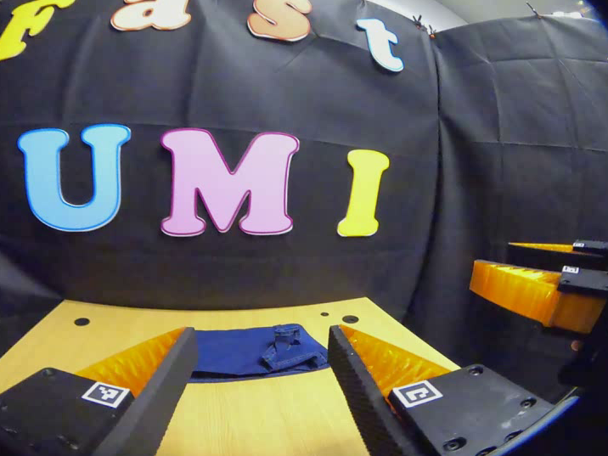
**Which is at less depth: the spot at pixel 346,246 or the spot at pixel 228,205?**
the spot at pixel 228,205

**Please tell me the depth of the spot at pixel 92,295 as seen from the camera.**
0.642 m

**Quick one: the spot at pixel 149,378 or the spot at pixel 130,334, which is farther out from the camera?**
the spot at pixel 130,334

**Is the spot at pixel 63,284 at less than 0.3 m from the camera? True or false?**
false

